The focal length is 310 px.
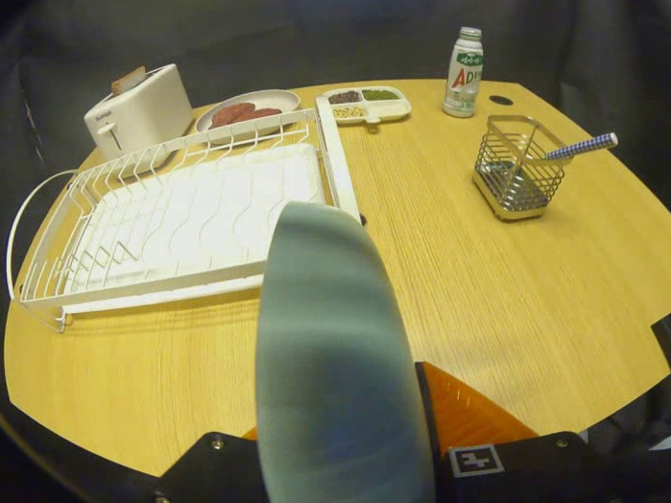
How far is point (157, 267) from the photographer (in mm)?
307

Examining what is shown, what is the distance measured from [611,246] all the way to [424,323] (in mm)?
239

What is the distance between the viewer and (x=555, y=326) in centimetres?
20.4

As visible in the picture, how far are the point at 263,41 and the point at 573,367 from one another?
2.888 feet

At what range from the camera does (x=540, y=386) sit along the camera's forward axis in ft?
0.576

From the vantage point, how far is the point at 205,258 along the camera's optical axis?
1.007 ft

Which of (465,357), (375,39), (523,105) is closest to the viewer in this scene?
(465,357)

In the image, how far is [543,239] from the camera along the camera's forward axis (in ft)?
0.862

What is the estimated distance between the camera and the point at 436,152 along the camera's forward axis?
0.396 metres

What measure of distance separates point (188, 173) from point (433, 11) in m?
0.755

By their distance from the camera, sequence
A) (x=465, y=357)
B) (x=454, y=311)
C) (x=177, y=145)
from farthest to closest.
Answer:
(x=177, y=145) > (x=454, y=311) > (x=465, y=357)

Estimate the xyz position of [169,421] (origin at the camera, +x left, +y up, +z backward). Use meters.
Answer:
(0.152, -0.164, -0.203)

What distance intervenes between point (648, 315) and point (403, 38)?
0.854 meters

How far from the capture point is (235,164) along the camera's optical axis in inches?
16.14

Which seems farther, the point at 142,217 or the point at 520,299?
the point at 142,217

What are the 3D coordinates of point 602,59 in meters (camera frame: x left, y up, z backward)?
(-0.740, 0.667, -0.487)

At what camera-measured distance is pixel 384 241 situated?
0.298 m

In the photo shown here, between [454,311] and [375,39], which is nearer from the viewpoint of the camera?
[454,311]

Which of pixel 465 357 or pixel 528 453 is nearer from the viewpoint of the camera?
pixel 528 453

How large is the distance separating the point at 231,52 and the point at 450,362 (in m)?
0.826

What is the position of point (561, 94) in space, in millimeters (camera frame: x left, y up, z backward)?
(-709, 604, -709)

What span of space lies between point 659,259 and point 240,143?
58.2cm

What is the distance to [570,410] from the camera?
0.155 m
